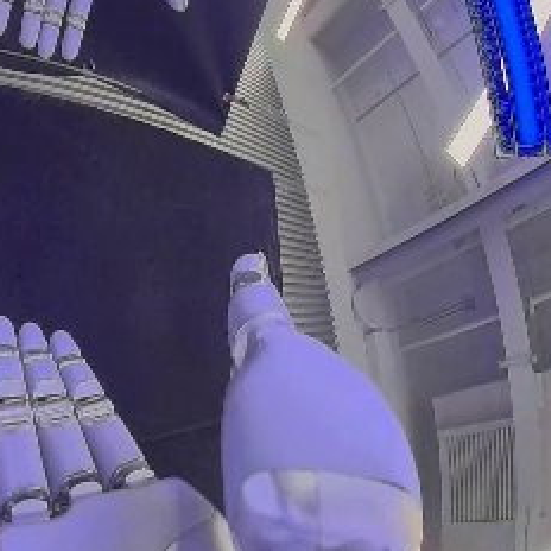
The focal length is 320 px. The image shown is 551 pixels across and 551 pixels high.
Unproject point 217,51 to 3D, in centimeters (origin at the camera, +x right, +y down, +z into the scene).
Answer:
(-16.3, -62.5, 101.5)

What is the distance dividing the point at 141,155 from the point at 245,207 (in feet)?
1.471

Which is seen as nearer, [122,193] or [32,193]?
[32,193]

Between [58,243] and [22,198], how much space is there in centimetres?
13.5

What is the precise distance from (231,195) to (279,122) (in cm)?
73.1

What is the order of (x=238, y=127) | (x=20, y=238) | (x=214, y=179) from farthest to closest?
(x=238, y=127) → (x=214, y=179) → (x=20, y=238)

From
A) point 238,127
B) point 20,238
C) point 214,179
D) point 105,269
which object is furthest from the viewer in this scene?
point 238,127

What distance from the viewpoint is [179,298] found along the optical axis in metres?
0.926

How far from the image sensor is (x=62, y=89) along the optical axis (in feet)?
2.562

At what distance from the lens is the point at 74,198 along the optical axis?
722 mm

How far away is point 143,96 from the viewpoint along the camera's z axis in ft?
3.213

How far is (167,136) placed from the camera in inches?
39.71

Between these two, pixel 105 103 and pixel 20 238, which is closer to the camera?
pixel 20 238

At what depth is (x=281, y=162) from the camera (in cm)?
164.5

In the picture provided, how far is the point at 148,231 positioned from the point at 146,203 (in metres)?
0.074

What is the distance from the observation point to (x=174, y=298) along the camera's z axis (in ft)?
2.999

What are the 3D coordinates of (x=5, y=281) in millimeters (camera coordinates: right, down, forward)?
(-610, 4, 558)

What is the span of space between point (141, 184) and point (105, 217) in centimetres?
15.6

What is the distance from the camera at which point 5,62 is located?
63.6 cm

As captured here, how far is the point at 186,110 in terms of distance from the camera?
1098 millimetres

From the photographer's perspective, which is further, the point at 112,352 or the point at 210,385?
the point at 210,385

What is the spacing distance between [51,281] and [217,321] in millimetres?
526

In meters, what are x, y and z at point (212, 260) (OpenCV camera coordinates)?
(-0.207, -0.042, 1.056)
